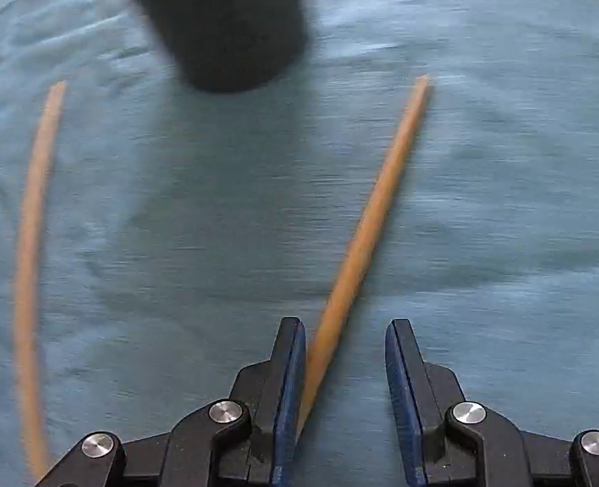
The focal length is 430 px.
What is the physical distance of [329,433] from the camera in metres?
0.124

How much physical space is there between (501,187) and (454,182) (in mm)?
18

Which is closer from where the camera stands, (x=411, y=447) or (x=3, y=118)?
(x=411, y=447)

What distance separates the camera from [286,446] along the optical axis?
0.079 meters

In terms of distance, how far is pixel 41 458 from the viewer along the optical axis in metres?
0.143

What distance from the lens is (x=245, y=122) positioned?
0.571ft

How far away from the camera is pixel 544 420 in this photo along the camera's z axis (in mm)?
108

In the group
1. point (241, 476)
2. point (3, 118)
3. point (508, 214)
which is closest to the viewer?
point (241, 476)

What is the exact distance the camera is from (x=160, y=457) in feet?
0.243

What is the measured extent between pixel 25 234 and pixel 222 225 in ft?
0.378

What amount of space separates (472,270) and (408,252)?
2.3 centimetres

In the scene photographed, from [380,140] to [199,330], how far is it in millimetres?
97

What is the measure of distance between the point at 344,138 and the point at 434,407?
110 millimetres

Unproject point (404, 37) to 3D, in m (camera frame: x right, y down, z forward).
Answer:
(0.046, -0.093, 0.171)

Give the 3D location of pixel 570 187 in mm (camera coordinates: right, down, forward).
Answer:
(98, -20, 131)

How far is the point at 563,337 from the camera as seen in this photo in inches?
4.54

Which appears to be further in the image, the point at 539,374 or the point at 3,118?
the point at 3,118

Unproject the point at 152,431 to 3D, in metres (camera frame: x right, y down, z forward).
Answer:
(-0.054, 0.067, 0.136)

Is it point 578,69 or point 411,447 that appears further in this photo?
point 578,69

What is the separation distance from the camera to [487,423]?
2.86 inches

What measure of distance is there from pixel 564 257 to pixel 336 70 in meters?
0.120

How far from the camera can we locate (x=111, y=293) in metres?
0.161

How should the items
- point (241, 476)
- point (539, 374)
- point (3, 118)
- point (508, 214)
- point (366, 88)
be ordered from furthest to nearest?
point (3, 118)
point (366, 88)
point (508, 214)
point (539, 374)
point (241, 476)
